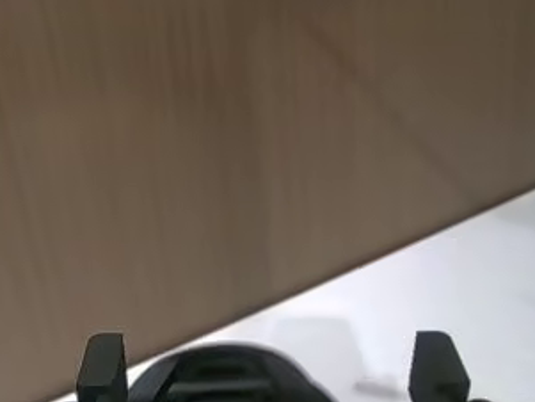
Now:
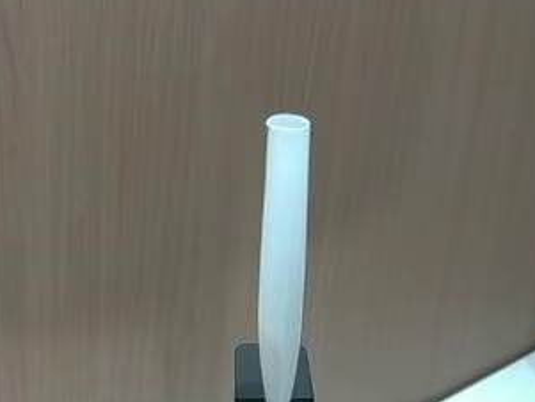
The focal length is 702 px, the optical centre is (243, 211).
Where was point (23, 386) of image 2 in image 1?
[41, 163]
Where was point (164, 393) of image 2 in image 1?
[197, 177]
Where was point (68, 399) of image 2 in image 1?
[91, 178]
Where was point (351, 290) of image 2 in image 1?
[401, 71]
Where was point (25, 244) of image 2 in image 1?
[13, 13]
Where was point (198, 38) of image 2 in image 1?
out of view
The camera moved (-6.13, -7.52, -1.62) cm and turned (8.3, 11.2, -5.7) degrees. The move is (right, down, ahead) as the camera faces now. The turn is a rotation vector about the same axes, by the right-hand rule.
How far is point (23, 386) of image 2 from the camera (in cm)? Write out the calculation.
In image 1: (41, 163)
Lens distortion: small
With the camera's turn undone = (41, 163) rotated by (-8.3, -11.2, 5.7) degrees = (-117, 237)
Shift in y = 237 - 386 = -149 px
Pixels from centre = 237 - 211 = 26 px
Depth = (focal length * move down - pixels from centre * move ahead) / shift = (702 * (-7.52) - 26 * (-1.62)) / (-149) = (-5279.04 - (-42.12)) / (-149) = -5236.92 / (-149) = 35.1 cm
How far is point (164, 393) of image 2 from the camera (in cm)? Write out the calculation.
In image 1: (197, 177)
Lens distortion: small
With the camera's turn undone = (197, 177) rotated by (-8.3, -11.2, 5.7) degrees = (54, 268)
Shift in y = 268 - 393 = -125 px
Pixels from centre = 268 - 211 = 57 px
Depth = (focal length * move down - pixels from centre * move ahead) / shift = (702 * (-7.52) - 57 * (-1.62)) / (-125) = (-5279.04 - (-92.34)) / (-125) = -5186.7 / (-125) = 41.5 cm
